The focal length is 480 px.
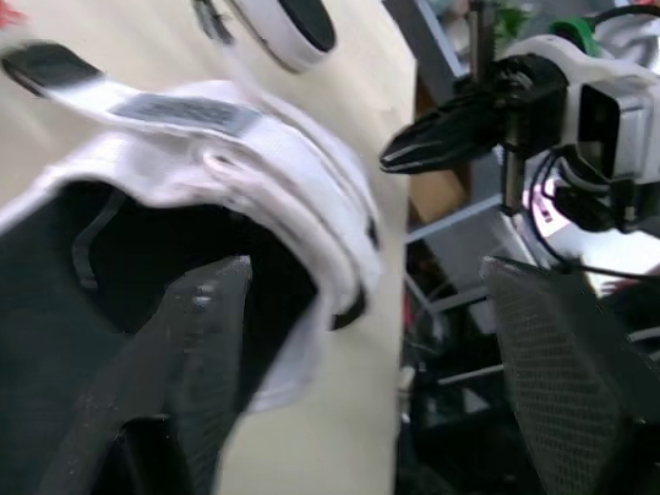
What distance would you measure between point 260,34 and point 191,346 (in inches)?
11.98

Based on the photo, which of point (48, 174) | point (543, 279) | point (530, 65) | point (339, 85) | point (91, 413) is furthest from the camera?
point (339, 85)

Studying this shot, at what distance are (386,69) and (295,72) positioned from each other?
0.793ft

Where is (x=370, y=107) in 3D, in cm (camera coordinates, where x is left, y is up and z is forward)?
(-3.8, 13.4, 45.5)

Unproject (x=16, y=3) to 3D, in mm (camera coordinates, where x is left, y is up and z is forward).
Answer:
(114, 89, 169)

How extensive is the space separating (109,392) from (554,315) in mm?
65

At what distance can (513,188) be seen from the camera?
0.936ft

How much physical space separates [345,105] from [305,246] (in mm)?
286

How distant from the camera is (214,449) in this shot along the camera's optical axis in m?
0.078

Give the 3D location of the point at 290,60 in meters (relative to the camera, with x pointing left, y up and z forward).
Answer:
(0.028, 0.134, 0.339)

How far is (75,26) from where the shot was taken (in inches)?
7.47

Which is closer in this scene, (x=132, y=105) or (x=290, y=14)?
(x=132, y=105)

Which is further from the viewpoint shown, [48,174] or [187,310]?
[48,174]

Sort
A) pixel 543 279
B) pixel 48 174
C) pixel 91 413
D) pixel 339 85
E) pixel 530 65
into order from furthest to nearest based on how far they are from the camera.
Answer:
1. pixel 339 85
2. pixel 530 65
3. pixel 48 174
4. pixel 543 279
5. pixel 91 413

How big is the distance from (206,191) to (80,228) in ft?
0.130

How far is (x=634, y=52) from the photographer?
32.0cm

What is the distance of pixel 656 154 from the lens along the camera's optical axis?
245 millimetres

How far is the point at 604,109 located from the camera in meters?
0.237

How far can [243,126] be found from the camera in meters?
0.147

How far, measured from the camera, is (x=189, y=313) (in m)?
0.072

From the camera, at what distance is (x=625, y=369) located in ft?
0.209

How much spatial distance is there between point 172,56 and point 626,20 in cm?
29.0
